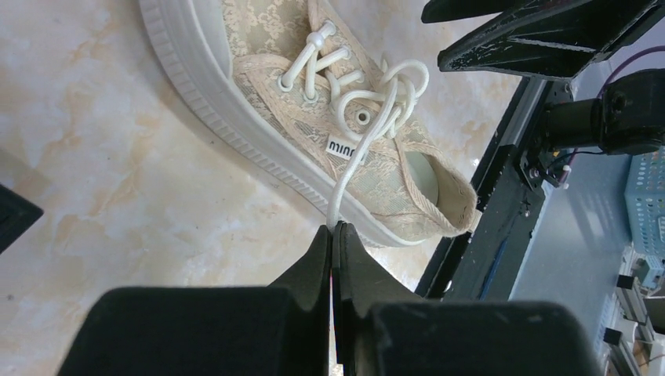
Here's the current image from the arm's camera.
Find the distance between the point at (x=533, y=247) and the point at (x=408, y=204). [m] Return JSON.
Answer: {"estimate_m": 0.350}
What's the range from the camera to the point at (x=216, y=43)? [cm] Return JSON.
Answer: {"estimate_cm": 15.8}
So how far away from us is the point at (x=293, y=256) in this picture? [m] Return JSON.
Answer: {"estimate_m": 0.242}
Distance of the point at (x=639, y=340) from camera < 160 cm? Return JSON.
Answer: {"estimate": true}
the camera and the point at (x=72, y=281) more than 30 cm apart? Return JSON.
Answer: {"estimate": false}
